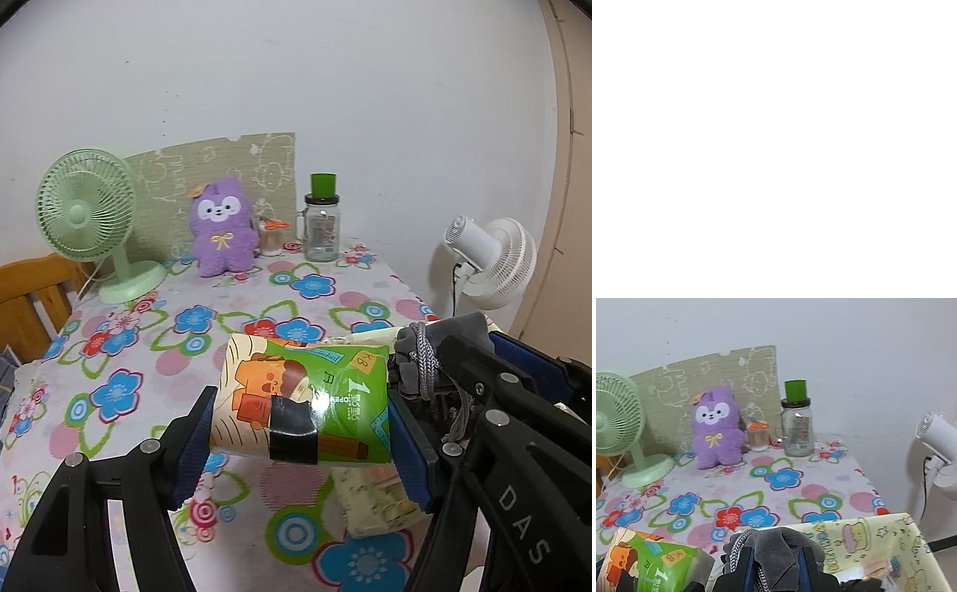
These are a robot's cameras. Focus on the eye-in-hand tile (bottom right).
The depth of the green lid at pixel 796,391 is 55.0 centimetres.
The small orange-lidded jar at pixel 759,436 and the purple plush toy at pixel 715,429 sit about 12.1 centimetres from each other.
The distance from the green desk fan at pixel 609,425 to the grey drawstring pouch at pixel 778,551 is 52.0 centimetres.
In the depth comparison of the small orange-lidded jar at pixel 759,436 and the flowered cloth at pixel 739,500, the closer one is the flowered cloth.
Between the grey drawstring pouch at pixel 778,551 and the purple plush toy at pixel 715,429, the object deeper in the scene is the purple plush toy.
The surface at 644,551 and the yellow patterned fabric bin at pixel 926,570 sit about 23.0 centimetres from each other.
In this image, the depth of the surface at 665,489 is roughly 53.2 centimetres.
The distance from the camera to the surface at 815,366 is 66.1 centimetres.
